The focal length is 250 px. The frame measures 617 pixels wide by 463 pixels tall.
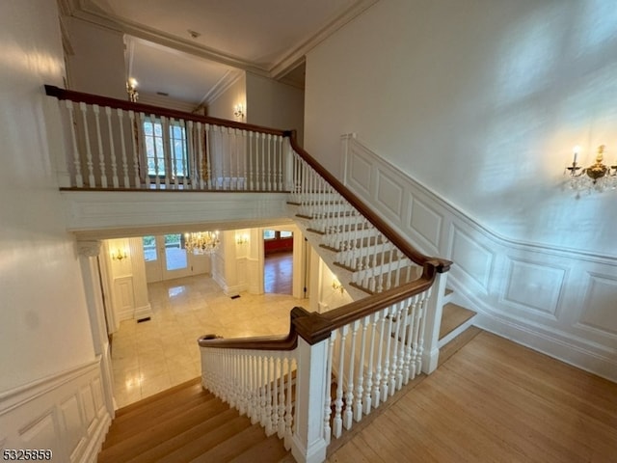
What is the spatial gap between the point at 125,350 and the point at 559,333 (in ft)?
20.3

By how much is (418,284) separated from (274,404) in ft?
4.24

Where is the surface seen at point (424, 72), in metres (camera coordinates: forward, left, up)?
(3.05, -1.39, 1.90)

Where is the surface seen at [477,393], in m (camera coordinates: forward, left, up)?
(1.89, -1.25, -1.19)

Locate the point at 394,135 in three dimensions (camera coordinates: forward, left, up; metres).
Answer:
(3.41, -1.15, 1.28)

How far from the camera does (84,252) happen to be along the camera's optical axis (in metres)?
2.61

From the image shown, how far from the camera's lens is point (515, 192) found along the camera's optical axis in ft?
8.18

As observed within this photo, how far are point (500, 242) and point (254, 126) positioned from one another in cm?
307

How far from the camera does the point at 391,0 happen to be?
3.25 metres

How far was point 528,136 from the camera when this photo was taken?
7.81ft

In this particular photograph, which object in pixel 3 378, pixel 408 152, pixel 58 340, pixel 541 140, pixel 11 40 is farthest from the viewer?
pixel 408 152

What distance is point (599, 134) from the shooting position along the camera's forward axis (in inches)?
79.7

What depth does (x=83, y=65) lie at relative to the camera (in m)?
3.71

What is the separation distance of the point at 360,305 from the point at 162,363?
4.40 m

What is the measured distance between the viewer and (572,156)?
216cm

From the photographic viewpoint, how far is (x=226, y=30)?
400cm

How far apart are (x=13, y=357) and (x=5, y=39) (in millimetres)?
1713

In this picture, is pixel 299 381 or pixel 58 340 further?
pixel 58 340

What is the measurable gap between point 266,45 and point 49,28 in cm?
306

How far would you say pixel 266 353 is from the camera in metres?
1.69

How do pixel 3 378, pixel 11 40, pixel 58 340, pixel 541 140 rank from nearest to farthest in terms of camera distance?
pixel 3 378
pixel 11 40
pixel 58 340
pixel 541 140

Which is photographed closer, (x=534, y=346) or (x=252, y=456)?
(x=252, y=456)

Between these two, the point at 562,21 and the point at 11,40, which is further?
the point at 562,21
